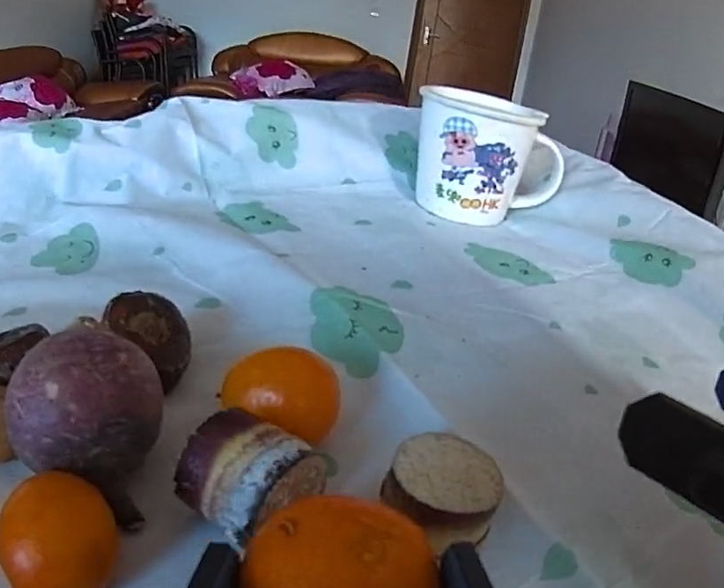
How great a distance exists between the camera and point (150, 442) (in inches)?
5.80

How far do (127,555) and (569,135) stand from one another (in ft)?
12.462

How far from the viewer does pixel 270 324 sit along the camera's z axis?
0.244 metres

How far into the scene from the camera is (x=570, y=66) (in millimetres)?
3393

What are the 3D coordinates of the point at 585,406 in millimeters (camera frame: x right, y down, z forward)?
(101, 47, 225)

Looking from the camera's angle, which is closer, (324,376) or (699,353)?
(324,376)

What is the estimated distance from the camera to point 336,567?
9.4cm

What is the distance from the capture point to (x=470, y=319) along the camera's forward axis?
0.275 metres

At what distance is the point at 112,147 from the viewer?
1.204 ft

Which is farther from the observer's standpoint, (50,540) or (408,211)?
(408,211)

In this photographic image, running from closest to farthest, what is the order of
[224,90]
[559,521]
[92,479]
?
[92,479]
[559,521]
[224,90]

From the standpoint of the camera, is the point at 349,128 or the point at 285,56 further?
the point at 285,56

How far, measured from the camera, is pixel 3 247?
297mm

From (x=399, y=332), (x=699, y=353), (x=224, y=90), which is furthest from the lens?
(x=224, y=90)

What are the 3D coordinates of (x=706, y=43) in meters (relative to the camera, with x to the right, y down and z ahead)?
(1.571, -1.280, 1.947)

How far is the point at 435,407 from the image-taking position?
0.202m

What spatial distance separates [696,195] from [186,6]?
13.112 ft

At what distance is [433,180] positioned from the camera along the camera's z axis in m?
0.414

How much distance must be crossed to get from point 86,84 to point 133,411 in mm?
3779

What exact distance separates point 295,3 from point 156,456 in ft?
14.569

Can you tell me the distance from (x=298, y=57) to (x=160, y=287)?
383.3 cm

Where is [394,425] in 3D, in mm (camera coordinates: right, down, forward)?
(12, 49, 195)

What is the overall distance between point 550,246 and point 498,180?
0.063 m
